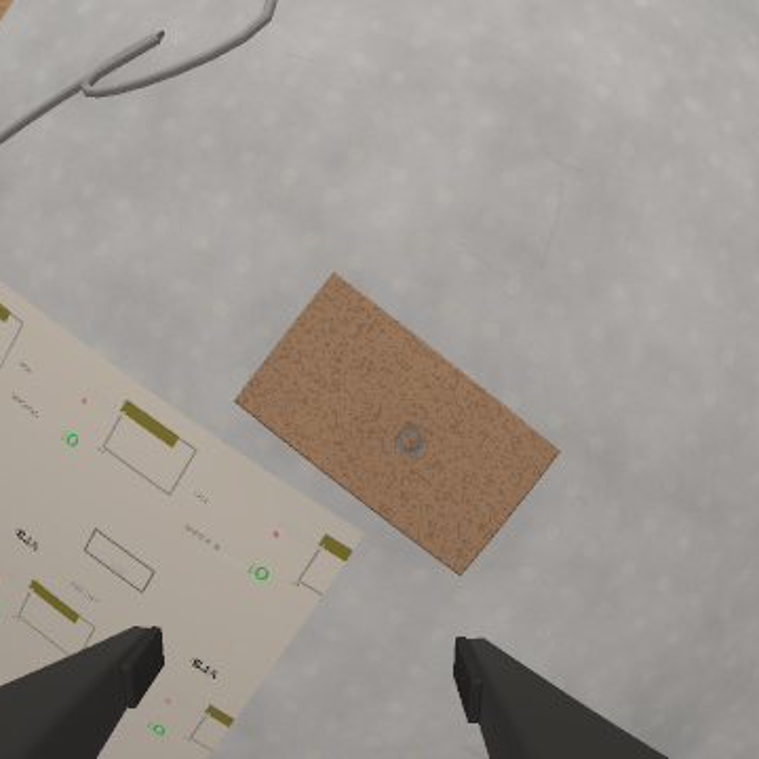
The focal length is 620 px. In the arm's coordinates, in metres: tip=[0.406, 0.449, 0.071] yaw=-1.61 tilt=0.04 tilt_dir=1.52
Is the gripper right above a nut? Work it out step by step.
Nut: pixel (414, 450)
Spot straight below the gripper: (344, 512)
Gap right in the picture ≈ 0.026 m
Gap up in the picture ≈ 0.030 m
Picture right, in the arm's axes = (cos(yaw), sin(yaw)) = (cos(-1.61), sin(-1.61)) = (-0.039, -0.999)
Picture up, in the arm's axes = (-sin(yaw), cos(yaw)) = (0.999, -0.039)
Move = gap right × picture right + gap up × picture up = 0.026 × (-0.039, -0.999) + 0.030 × (0.999, -0.039) = (0.029, -0.027) m
Target = tip + move = (0.406, 0.449) + (0.029, -0.027) = (0.435, 0.422) m
Length of the move = √(0.029² + (-0.027)²) = 0.040 m
Lined up (within 0.02 m)? 0.040 ≥ 0.02, so no
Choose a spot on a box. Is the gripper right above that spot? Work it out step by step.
Box: pixel (365, 403)
Spot straight below the gripper: (344, 512)
Gap right in the picture ≈ 0.008 m
Gap up in the picture ≈ 0.046 m
Picture right, in the arm's axes = (cos(yaw), sin(yaw)) = (cos(-1.61), sin(-1.61)) = (-0.039, -0.999)
Picture up, in the arm's axes = (-sin(yaw), cos(yaw)) = (0.999, -0.039)
Move = gap right × picture right + gap up × picture up = 0.008 × (-0.039, -0.999) + 0.046 × (0.999, -0.039) = (0.046, -0.010) m
Target = tip + move = (0.406, 0.449) + (0.046, -0.010) = (0.452, 0.439) m
Length of the move = √(0.046² + (-0.010)²) = 0.047 m
Lined up (within 0.02 m)? 0.047 ≥ 0.02, so no
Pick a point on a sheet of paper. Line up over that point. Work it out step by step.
Sheet of paper: pixel (81, 542)
Spot straight below the gripper: (344, 512)
Gap right in the picture ≈ -0.120 m
Gap up in the picture ≈ -0.022 m
Picture right, in the arm's axes = (cos(yaw), sin(yaw)) = (cos(-1.61), sin(-1.61)) = (-0.039, -0.999)
Picture up, in the arm's axes = (-sin(yaw), cos(yaw)) = (0.999, -0.039)
Move = gap right × picture right + gap up × picture up = -0.120 × (-0.039, -0.999) + (-0.022) × (0.999, -0.039) = (-0.017, 0.121) m
Target = tip + move = (0.406, 0.449) + (-0.017, 0.121) = (0.389, 0.570) m
Length of the move = √((-0.017)² + 0.121²) = 0.122 m
Lined up already (within 0.02 m)? 0.122 ≥ 0.02, so no
